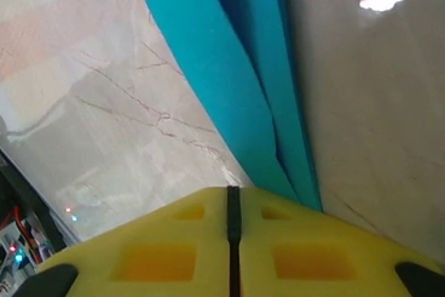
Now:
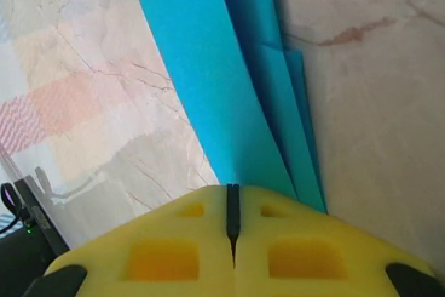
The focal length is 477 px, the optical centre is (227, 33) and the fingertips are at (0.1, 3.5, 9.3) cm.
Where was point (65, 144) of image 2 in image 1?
[20, 84]
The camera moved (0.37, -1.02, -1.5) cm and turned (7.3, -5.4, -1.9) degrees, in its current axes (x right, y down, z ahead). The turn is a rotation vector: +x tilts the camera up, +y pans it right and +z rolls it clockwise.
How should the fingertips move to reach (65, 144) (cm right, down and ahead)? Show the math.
Match in image 1: (20, 84)
Lens distortion: small
Corrected for the turn = (20, 84) rotated by (-7.3, 5.4, 1.9) degrees = (65, 138)
Disparity in y = 138 - 144 = -6 px, too small to triangulate
Depth ~ 23.8 cm
Right of the camera = (x - centre x) * depth / focal length = (65 - 227) * 23.8 / 477 = -8.1 cm
Down from the camera = (y - centre y) * depth / focal length = (144 - 33) * 23.8 / 477 = 5.5 cm
Offset = (right, down, depth) - fingertips = (-8.1, 5.5, 23.8) - (0.1, 3.5, 9.3) = (-8.2, 2.0, 14.5) cm
Between the fingers? no
